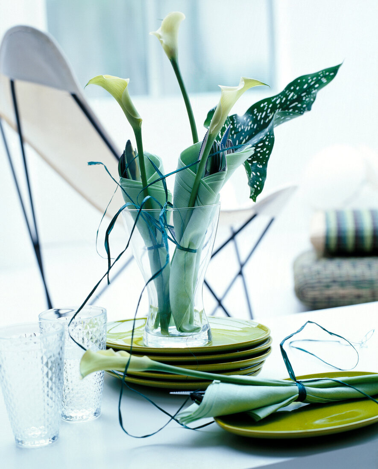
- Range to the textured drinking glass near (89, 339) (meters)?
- ~1.073 meters
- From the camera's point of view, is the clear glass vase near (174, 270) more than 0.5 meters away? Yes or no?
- Yes
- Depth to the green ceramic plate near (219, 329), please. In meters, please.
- ~1.237 meters
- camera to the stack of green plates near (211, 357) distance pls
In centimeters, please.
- ~110.0 centimeters
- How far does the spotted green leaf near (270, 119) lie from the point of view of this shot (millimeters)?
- ~1225 millimeters
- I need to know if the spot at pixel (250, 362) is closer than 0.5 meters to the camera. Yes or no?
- No
